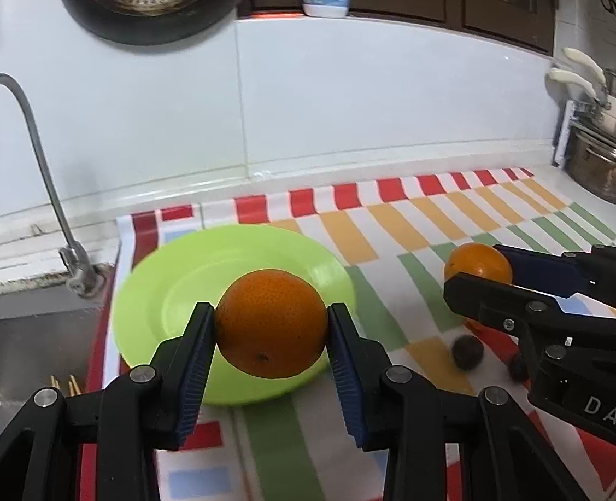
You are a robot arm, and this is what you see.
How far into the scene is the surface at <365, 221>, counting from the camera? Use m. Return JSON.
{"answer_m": 0.433}
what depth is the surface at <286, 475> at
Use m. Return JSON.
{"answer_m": 0.187}
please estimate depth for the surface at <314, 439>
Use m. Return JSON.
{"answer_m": 0.210}
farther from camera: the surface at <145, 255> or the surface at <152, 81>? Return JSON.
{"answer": "surface at <145, 255>"}
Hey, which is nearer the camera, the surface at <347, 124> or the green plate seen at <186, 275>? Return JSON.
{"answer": "green plate seen at <186, 275>"}
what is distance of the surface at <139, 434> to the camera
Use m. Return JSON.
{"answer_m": 0.057}
